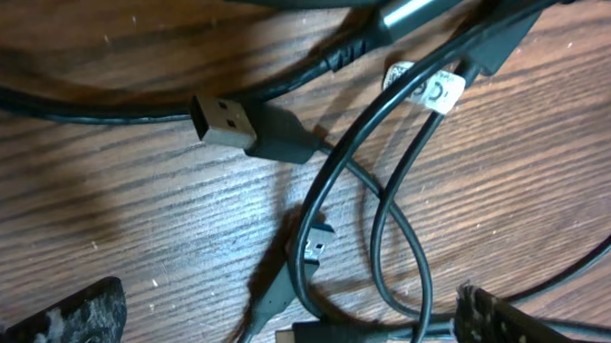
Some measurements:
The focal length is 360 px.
Seen from the camera, of pixel (340, 228) and pixel (153, 20) the further one is pixel (340, 228).
Pixel (157, 45) and pixel (272, 165) are 1.7 in apart.
The range from the camera to pixel (201, 327) is 5.1 in.
The distance between the lens and pixel (272, 165) is 4.2 in.
Between pixel (452, 117) and pixel (79, 296), the more distant from the lens is pixel (452, 117).
Measured from the camera, pixel (157, 45) is 3.3 in away.
The vector from pixel (153, 20) to pixel (340, 228) has a length of 3.3 in.
